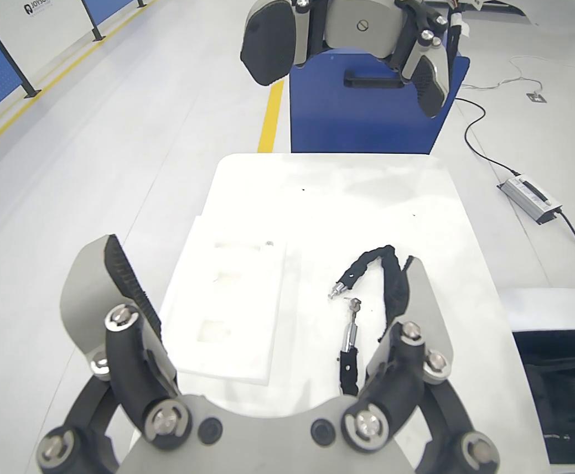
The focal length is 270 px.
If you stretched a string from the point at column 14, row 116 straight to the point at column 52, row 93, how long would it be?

0.5 meters

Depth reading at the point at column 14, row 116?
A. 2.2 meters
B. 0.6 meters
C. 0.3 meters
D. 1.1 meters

A

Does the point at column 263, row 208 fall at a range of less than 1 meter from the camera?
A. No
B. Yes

B

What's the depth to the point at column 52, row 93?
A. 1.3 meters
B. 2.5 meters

B

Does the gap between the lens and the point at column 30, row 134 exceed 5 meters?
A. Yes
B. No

B

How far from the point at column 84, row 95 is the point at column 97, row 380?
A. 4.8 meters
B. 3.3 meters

B

